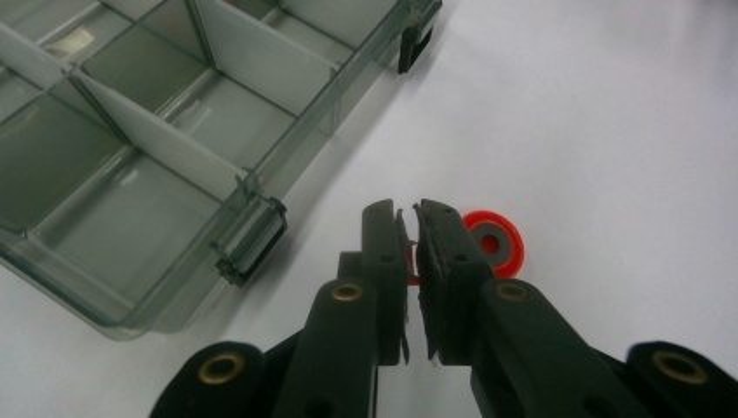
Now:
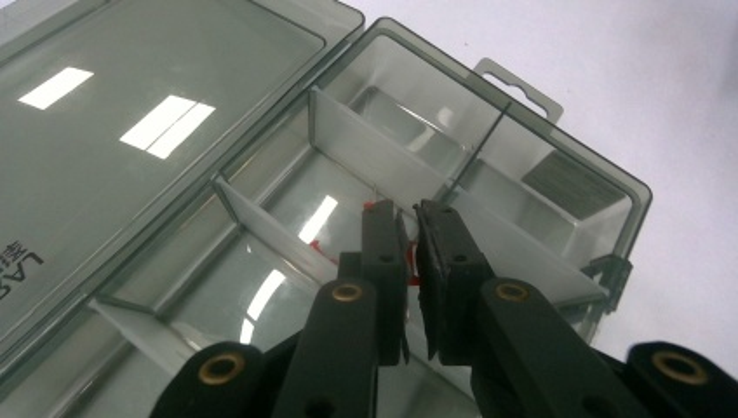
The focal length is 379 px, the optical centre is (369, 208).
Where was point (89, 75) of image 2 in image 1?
out of view
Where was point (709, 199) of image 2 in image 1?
[554, 0]
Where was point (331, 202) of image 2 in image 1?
out of view
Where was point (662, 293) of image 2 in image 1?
[504, 62]
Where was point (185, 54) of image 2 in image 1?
out of view
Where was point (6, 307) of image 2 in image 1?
out of view
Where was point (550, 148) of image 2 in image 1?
out of view
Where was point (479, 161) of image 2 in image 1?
out of view
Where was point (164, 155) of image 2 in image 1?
out of view
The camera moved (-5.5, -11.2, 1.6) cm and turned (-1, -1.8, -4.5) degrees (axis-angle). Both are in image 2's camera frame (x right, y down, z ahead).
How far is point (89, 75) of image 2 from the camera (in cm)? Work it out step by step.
Same point in image 1: out of view, so can't triangulate
Depth ≈ 16.8 cm
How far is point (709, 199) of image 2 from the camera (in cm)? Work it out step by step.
Same point in image 1: (554, 0)
Lens distortion: small
Without the rotation = (554, 0) rotated by (1, 1.8, 4.5) degrees = (587, 4)
Disparity in y = 4 - 199 = -195 px
Pixels from centre = 4 - 208 = -204 px
Depth = (focal length · move down - pixels from centre · move ahead) / disparity = (379 · (-11.2) - (-204) · 1.6) / (-195) = (-4244.8 - (-326.4)) / (-195) = -3918.4 / (-195) = 20.1 cm
